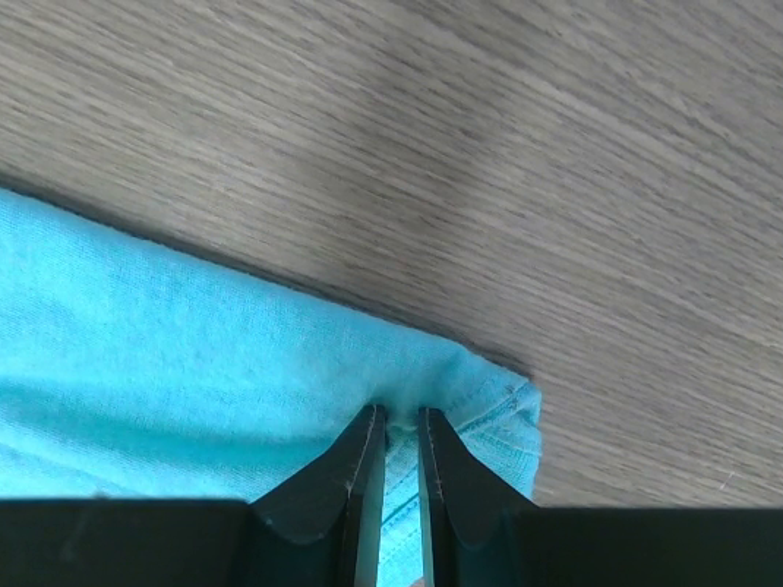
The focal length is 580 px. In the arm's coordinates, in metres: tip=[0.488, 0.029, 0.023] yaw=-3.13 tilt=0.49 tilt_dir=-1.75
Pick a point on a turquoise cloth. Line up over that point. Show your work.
Turquoise cloth: at (116, 365)
Spot straight below the gripper: (398, 418)
Error right in the image ≈ -0.068 m
Error up in the image ≈ 0.018 m
Image right, in the arm's axes = (cos(yaw), sin(yaw)) = (cos(-3.13), sin(-3.13)) = (-1.000, -0.012)
Image up, in the arm's axes = (-sin(yaw), cos(yaw)) = (0.012, -1.000)
Move = error right × image right + error up × image up = -0.068 × (-1.000, -0.012) + 0.018 × (0.012, -1.000) = (0.068, -0.017) m
Goal = tip + move = (0.488, 0.029) + (0.068, -0.017) = (0.556, 0.012) m
Distance to move = √(0.068² + (-0.017)²) = 0.070 m
Lined up before the move (within 0.02 m)? 0.070 ≥ 0.02, so no
